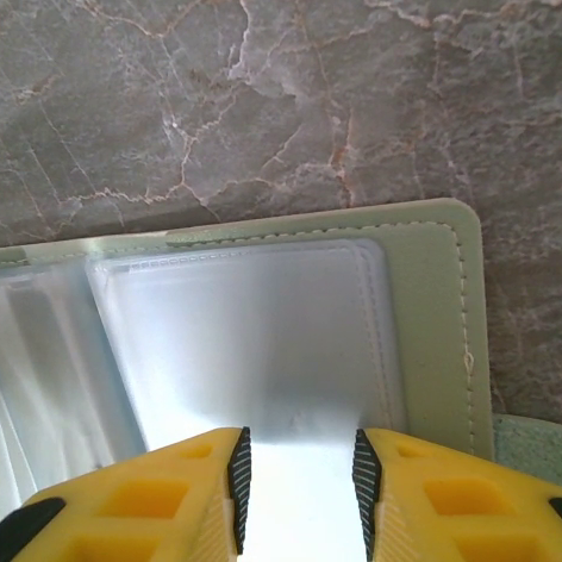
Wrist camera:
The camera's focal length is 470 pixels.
Robot, how far forward along the approach axis is the top sleeve near x=239, y=336 from your fingertips (millimetres)?
-> 11mm
The top sleeve near x=239, y=336 — left of the gripper or not?
[A] Yes
[B] No
-> A
